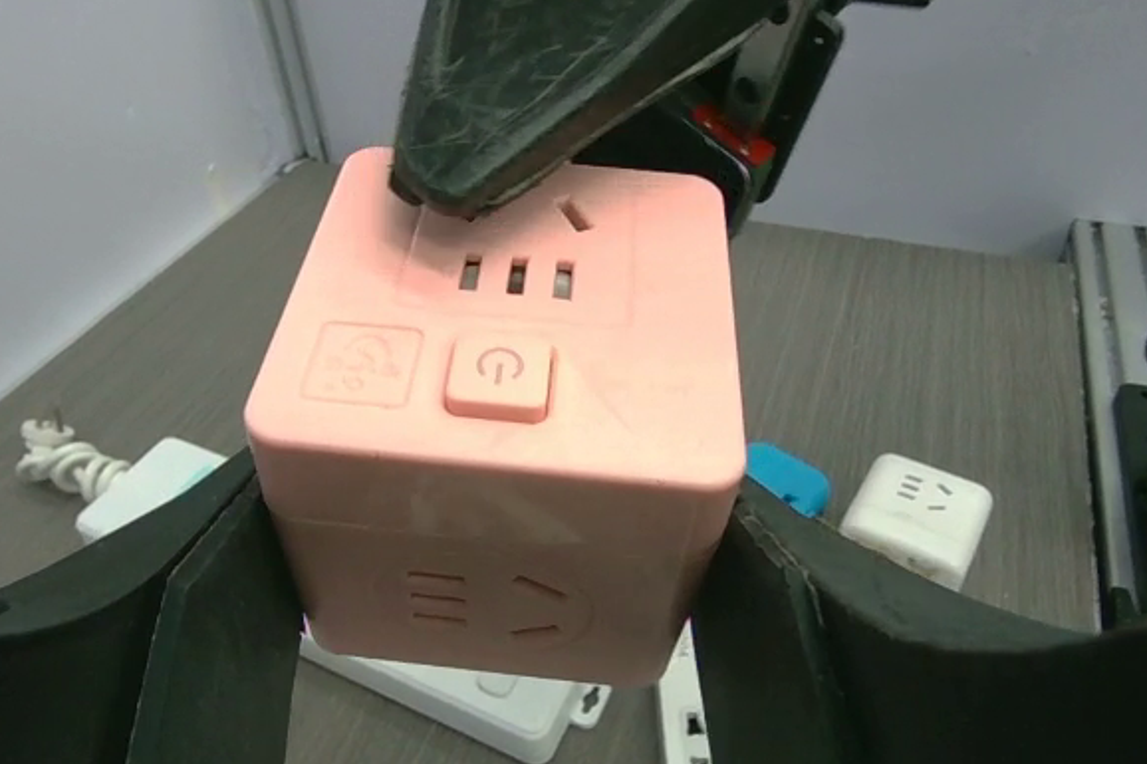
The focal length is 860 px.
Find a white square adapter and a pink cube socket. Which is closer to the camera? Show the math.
White square adapter: at (915, 516), depth: about 40.1 cm
Pink cube socket: at (495, 403), depth: about 9.8 cm
Depths: 9.8 < 40.1
Answer: pink cube socket
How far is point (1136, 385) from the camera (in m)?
0.52
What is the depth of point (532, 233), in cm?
12.1
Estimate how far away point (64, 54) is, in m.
0.65
